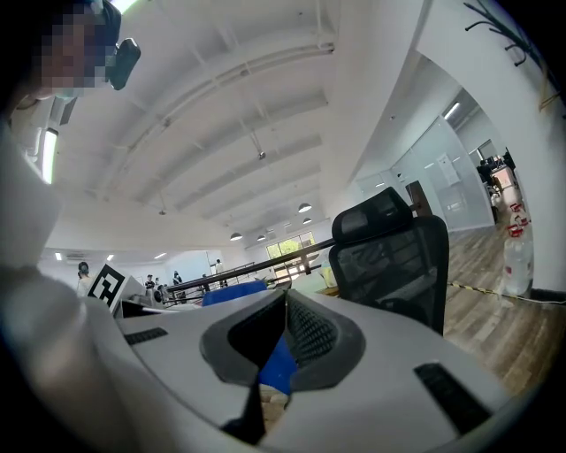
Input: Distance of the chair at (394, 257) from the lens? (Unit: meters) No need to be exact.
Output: Estimated at 0.42 meters.
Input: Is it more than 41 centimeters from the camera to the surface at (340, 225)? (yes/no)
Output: yes
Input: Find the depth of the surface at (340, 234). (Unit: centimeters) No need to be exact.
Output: The surface at (340, 234) sits about 60 centimeters away.
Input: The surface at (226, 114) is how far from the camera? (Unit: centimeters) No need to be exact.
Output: I'd estimate 197 centimeters.
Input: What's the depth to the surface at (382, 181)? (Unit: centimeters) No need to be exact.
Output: About 361 centimeters from the camera.
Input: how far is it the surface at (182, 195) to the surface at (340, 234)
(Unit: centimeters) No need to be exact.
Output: Roughly 475 centimeters.
